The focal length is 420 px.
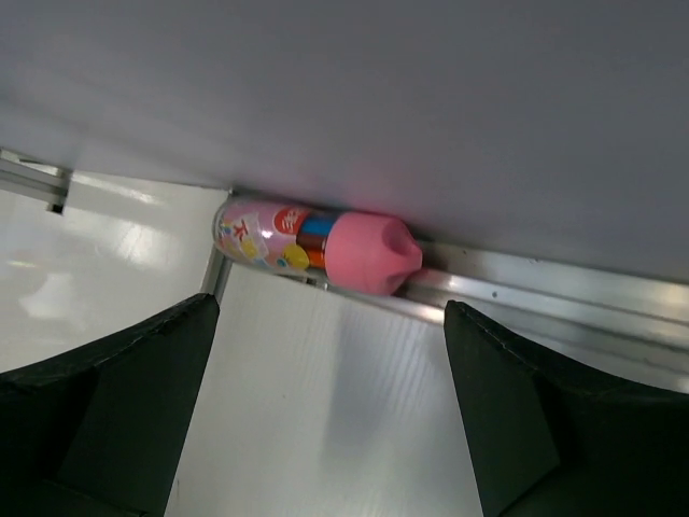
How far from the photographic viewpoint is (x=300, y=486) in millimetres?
226

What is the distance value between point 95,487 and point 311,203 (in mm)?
191

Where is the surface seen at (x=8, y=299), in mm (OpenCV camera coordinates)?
(-411, 46, 510)

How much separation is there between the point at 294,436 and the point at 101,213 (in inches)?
12.06

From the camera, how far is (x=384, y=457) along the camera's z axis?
0.665ft

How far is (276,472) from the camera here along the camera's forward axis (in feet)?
0.777

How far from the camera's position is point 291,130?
0.155m

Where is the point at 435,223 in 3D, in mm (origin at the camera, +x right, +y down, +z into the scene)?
(45, -19, 209)

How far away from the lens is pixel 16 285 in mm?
502

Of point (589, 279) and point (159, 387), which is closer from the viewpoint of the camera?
point (159, 387)

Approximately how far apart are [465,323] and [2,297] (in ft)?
1.997

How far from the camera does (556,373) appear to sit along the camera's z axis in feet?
0.272

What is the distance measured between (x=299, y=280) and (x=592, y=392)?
201 millimetres

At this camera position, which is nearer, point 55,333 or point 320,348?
point 320,348

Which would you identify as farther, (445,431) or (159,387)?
(445,431)

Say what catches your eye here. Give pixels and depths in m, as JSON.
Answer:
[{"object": "metal rail", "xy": [538, 282], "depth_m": 0.195}, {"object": "pink bottle", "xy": [323, 241], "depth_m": 0.222}]

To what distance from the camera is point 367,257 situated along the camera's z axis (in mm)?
206

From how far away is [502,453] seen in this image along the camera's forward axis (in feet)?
0.312
